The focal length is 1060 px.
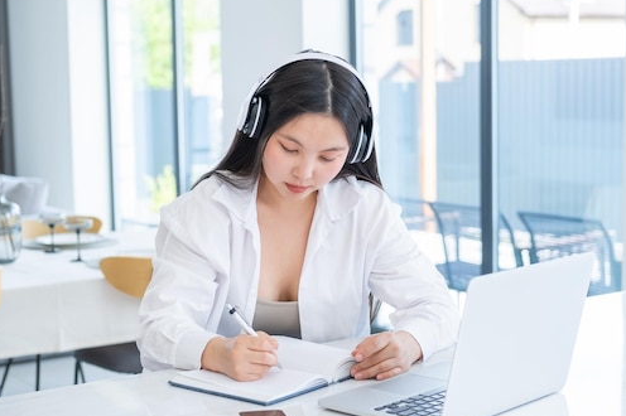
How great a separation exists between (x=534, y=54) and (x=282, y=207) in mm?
2514

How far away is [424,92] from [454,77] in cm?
23

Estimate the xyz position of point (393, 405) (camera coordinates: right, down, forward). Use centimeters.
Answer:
(12, 30, 159)

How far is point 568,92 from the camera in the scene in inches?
168

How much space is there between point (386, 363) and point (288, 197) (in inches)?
16.6

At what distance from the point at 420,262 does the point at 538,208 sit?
7.78 feet

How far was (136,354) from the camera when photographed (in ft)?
12.1

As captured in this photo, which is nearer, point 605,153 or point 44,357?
point 605,153

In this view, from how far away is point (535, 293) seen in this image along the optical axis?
156cm

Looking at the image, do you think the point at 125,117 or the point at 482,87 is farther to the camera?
the point at 125,117

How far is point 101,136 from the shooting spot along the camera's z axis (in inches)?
297

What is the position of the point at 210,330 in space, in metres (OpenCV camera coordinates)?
(-0.20, 0.24, 2.09)

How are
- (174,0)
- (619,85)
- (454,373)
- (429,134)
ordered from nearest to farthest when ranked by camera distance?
(454,373), (619,85), (429,134), (174,0)

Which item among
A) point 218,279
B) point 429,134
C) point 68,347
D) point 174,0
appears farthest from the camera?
point 174,0

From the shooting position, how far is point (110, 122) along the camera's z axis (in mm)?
7555

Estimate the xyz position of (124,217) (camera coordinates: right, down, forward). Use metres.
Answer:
(-1.34, 0.07, 7.54)

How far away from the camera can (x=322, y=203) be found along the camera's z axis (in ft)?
7.14

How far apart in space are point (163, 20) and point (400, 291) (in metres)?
5.03

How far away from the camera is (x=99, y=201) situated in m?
7.56

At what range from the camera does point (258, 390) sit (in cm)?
167

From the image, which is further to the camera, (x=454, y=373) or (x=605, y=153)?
(x=605, y=153)

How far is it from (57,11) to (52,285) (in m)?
4.47

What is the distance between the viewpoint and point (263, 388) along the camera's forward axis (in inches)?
66.1
